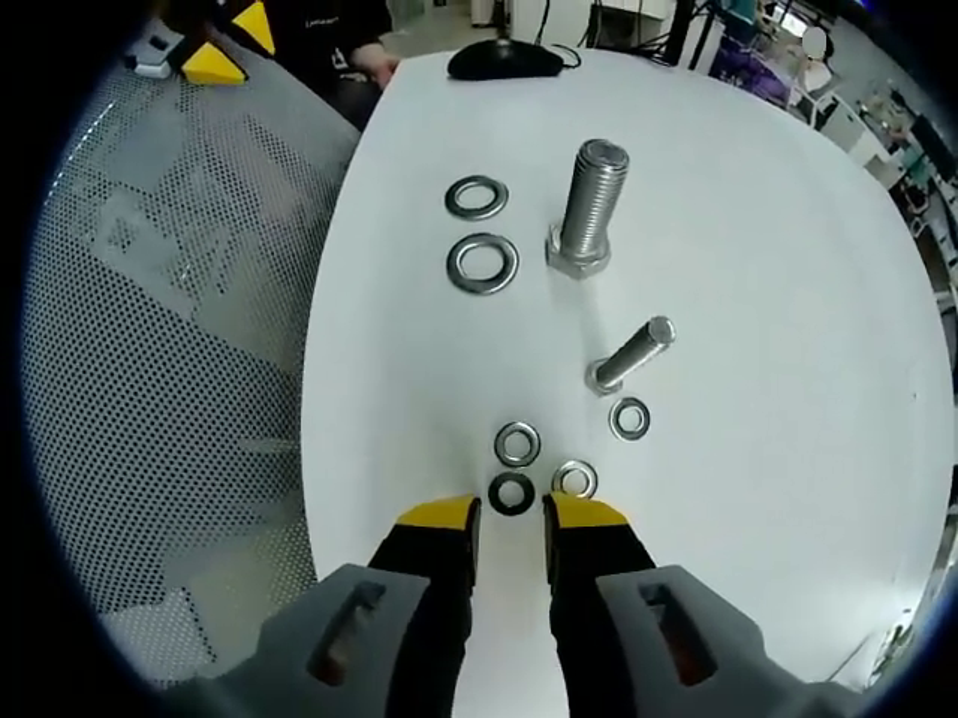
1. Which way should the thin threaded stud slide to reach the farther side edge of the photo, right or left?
left
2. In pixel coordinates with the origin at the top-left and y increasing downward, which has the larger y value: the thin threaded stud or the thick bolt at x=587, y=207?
the thin threaded stud
